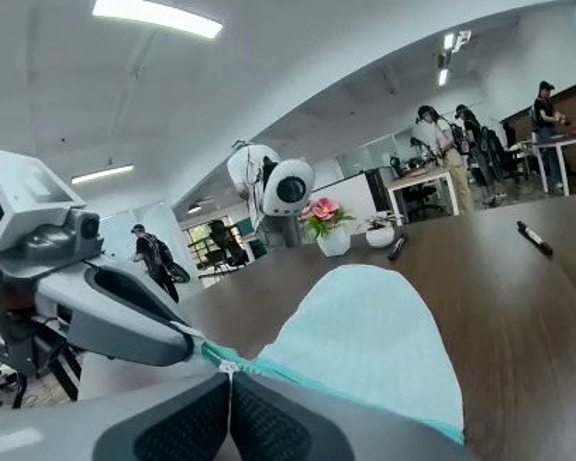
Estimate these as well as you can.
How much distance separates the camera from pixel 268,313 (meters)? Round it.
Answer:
The depth is 0.34 meters.
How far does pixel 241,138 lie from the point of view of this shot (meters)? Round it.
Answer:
Pixel 241,138 sits about 3.36 meters away.
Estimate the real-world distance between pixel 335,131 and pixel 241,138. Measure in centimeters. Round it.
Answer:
Around 245 centimeters.
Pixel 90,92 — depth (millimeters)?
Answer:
Pixel 90,92 sits about 2089 millimeters away.
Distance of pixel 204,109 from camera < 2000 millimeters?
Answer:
No
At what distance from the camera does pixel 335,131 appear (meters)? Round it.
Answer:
Roughly 4.83 meters from the viewpoint.
